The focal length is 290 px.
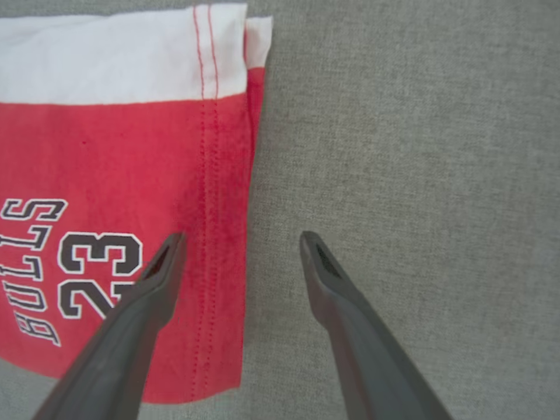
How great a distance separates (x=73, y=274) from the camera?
0.331 feet

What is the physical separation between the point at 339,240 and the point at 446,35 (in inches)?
3.54

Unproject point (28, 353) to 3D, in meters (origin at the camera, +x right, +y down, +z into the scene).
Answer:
(-0.110, 0.063, 0.112)

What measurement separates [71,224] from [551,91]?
190 mm

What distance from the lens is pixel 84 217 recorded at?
0.102 m

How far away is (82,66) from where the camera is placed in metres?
0.099

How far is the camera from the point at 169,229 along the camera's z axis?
0.103 meters

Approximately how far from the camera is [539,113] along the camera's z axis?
11.4 cm

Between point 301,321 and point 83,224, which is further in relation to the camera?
point 301,321

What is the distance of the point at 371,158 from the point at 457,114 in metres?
0.036

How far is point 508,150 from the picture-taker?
0.115m

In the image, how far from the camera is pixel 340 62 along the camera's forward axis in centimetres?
11.7

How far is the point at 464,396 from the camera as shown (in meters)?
0.126

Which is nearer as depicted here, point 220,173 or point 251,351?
point 220,173

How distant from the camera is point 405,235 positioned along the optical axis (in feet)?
0.393

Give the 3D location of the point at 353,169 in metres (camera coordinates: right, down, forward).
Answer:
(0.029, -0.016, 0.119)

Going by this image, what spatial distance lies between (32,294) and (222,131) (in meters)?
0.098

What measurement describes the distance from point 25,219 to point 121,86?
64 mm

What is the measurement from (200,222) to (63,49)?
85 mm

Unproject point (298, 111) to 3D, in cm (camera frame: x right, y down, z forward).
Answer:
(0.8, -4.0, 11.9)

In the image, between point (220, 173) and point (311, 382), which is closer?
point (220, 173)
